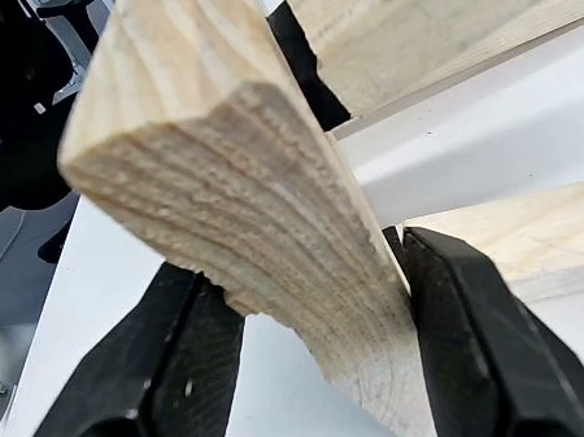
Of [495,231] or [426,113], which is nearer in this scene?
[495,231]

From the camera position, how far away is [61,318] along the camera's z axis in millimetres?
258

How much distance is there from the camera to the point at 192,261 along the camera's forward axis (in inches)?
2.55

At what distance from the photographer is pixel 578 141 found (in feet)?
0.59

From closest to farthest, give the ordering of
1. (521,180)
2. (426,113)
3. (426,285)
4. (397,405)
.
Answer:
1. (426,285)
2. (397,405)
3. (521,180)
4. (426,113)

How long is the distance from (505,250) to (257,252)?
9.3 centimetres

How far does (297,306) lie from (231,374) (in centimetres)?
2.1

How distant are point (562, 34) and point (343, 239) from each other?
260mm

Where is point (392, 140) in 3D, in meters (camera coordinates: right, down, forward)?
(0.061, -0.048, 0.235)

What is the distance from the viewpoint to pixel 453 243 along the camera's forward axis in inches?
3.04

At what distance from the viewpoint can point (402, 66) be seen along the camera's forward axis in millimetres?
65

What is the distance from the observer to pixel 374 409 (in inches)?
4.10

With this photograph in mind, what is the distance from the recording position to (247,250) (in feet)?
0.21

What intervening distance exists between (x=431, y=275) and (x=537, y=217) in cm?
7.4

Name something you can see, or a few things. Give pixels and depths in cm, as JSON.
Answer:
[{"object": "board", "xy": [247, 178], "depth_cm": 5.7}]

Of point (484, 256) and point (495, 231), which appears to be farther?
point (495, 231)

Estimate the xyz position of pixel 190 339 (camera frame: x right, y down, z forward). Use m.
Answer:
(-0.016, 0.019, 0.064)

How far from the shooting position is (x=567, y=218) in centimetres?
11.9
